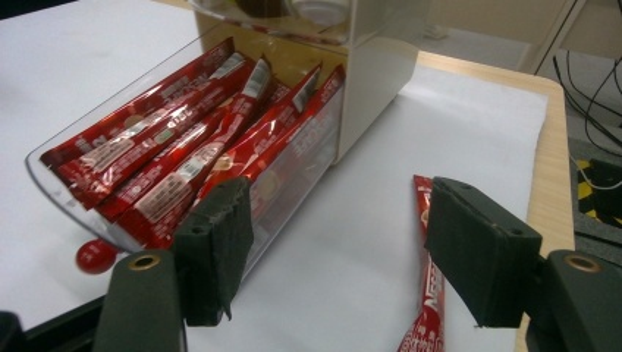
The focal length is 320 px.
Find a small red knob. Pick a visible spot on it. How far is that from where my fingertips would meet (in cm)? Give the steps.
Where the fingertips would meet: pixel (335, 194), depth ≈ 11.2 cm
Small red knob: pixel (96, 255), depth ≈ 15.5 cm
Ahead = object depth - fingertip depth = 15.5 - 11.2 = 4.3 cm
Right of the fingertips ≈ -11.4 cm
Down from the fingertips ≈ 3.3 cm
Total distance = √(ahead² + right² + down²) = √(4.3² + (-11.4)² + 3.3²) = 12.6 cm
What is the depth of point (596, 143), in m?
1.323
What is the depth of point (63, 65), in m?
0.373
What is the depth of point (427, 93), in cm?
34.2
